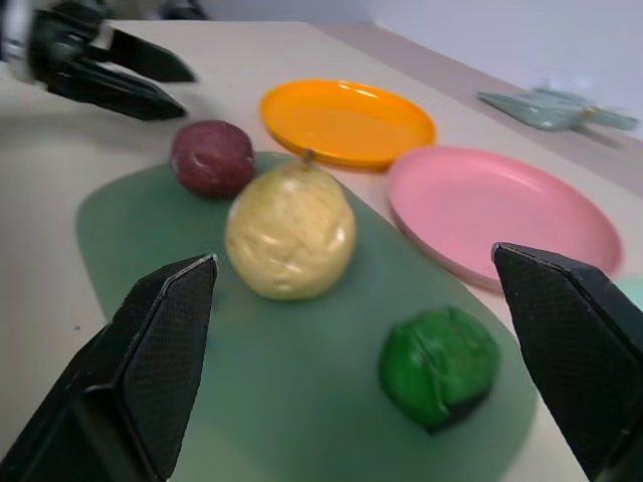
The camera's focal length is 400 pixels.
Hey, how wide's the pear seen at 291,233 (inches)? About 2.8 in
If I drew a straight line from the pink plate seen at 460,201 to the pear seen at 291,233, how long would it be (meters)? About 0.217 m
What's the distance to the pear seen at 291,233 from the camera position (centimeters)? About 19.8 cm
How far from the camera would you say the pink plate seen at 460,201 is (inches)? About 14.1 in
